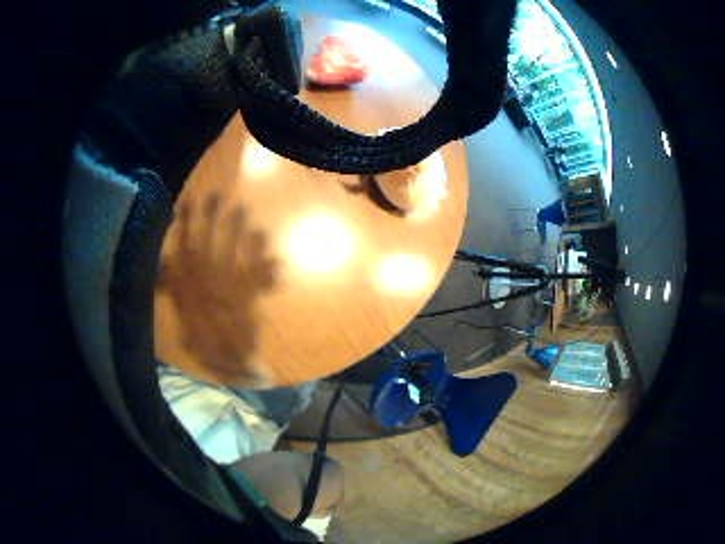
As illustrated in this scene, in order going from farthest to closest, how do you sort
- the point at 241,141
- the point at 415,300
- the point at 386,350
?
the point at 386,350 → the point at 415,300 → the point at 241,141

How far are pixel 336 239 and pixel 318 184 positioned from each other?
83 millimetres

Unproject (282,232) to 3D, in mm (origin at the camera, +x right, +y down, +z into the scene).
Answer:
(-112, -39, 206)

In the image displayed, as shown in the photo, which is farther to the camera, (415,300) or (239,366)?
(415,300)

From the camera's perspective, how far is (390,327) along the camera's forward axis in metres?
0.277

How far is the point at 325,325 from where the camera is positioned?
0.232 m

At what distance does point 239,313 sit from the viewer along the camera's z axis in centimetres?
18.3

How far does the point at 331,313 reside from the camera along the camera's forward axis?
236mm

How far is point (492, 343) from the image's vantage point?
1601mm

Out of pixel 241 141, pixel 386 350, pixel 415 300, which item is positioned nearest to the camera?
pixel 241 141

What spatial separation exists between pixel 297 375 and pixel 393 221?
28.7cm

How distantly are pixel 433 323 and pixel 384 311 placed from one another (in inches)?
46.49

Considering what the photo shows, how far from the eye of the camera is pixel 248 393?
282mm

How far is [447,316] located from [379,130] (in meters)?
1.414

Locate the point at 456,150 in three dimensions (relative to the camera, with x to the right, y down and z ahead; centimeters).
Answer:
(22.1, -27.8, 34.8)

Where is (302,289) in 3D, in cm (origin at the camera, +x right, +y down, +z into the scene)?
(-8.8, 3.6, 21.9)

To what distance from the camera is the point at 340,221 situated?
24.0 cm

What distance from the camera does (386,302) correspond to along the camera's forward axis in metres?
0.272

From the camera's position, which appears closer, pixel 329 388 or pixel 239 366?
pixel 239 366

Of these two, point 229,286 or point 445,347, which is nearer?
point 229,286

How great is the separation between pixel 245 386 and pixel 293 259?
0.212 m

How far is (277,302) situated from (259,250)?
0.235 feet

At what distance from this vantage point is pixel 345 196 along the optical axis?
0.242m
